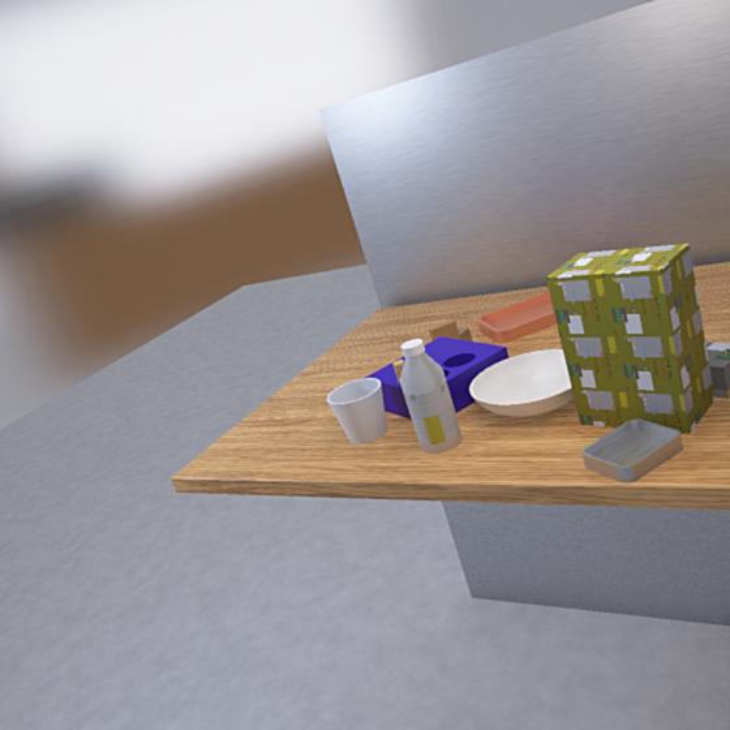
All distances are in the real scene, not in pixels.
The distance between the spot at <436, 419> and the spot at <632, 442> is 255 millimeters.
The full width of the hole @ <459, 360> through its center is 53 millimeters.
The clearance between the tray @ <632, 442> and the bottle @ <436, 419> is 197 millimeters.
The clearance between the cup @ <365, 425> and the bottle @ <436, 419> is 71 millimeters.
